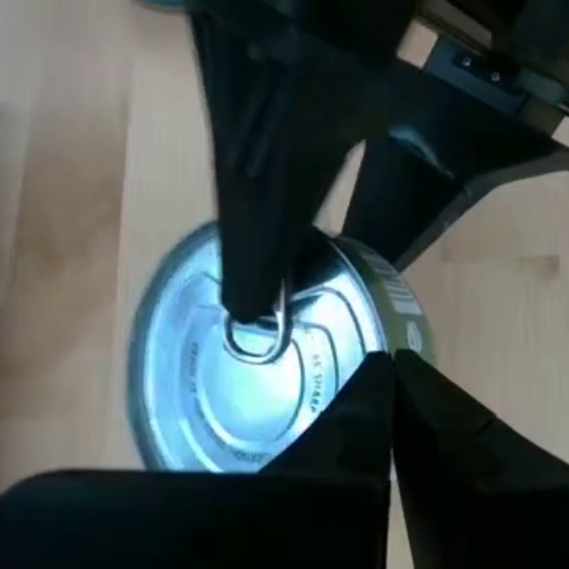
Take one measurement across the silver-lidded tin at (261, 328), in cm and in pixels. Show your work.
Actual size ≈ 7.1 cm
Edge pixels: (130, 410), (377, 256)
Size in the image = √((377 − 130)² + (410 − 256)²) = 291 px
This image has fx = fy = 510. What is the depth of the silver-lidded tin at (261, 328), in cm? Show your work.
Depth = focal length × actual size ÷ size in the image = 510 × 7.1 ÷ 291 = 12.4 cm
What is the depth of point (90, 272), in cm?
21.8
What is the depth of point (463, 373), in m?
0.202
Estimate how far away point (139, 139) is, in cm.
23.5
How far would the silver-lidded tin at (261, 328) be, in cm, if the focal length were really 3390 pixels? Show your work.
Depth = focal length × actual size ÷ size in the image = 3390 × 7.1 ÷ 291 = 82.7 cm
